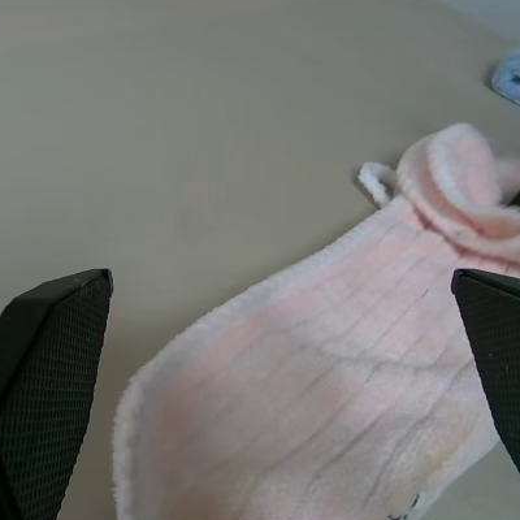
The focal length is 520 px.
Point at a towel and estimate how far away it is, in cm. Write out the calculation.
Location: (302, 425)
Endpoints: (253, 288), (439, 493)
Size in pixels = √((439 - 253)² + (493 - 288)²) = 277 px
Actual size ≈ 9.7 cm
Distance = focal length × actual size / size in pixels = 520 × 9.7 / 277 = 18.2 cm
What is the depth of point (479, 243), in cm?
27.1
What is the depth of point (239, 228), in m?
0.236
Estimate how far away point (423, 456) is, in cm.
17.8
